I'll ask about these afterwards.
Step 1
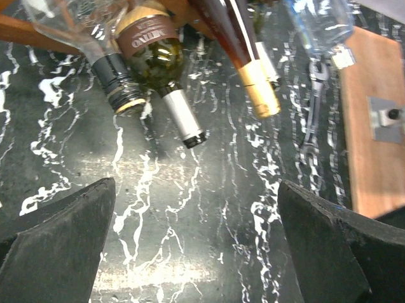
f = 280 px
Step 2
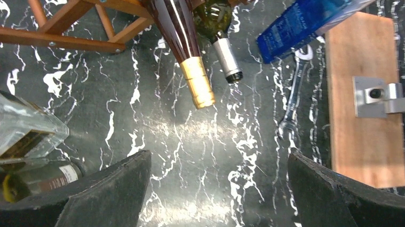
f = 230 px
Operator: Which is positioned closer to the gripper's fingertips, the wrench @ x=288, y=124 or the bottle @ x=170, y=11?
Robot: The bottle.
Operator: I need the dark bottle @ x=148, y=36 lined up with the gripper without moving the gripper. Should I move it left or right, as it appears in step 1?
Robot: Right.
